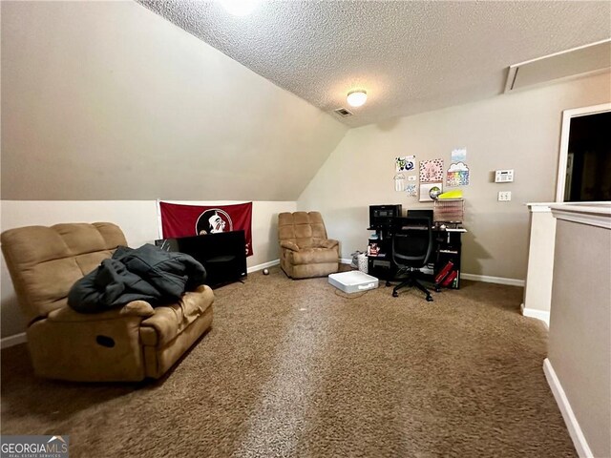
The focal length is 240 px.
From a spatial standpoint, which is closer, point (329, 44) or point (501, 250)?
point (329, 44)

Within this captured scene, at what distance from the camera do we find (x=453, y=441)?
1.10 metres

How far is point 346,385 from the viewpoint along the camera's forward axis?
145cm

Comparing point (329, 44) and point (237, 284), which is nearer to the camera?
point (329, 44)

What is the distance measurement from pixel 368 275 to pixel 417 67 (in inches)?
100

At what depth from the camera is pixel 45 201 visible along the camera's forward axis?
2.10 m

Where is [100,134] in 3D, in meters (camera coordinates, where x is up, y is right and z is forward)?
(0.79, -1.71, 2.01)

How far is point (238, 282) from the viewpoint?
3.49m

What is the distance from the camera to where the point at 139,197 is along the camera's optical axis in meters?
2.71

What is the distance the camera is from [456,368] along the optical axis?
1577mm

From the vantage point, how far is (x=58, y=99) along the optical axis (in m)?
1.70

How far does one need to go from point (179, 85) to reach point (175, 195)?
136cm

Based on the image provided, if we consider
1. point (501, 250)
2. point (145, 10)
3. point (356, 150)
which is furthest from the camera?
point (356, 150)

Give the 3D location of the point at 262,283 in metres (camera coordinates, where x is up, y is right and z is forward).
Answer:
(-0.79, -0.62, 3.45)

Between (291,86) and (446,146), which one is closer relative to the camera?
(291,86)

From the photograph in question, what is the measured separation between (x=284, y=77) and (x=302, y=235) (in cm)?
234

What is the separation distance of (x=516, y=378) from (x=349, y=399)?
106cm

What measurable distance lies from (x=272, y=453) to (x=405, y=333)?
138 centimetres

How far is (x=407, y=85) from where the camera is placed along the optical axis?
274cm

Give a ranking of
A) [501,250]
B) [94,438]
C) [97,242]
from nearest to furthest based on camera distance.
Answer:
[94,438]
[97,242]
[501,250]

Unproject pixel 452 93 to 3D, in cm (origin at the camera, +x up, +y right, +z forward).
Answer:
(167, 181, 298)

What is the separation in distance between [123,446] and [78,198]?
218cm

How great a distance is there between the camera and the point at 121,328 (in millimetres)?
1415
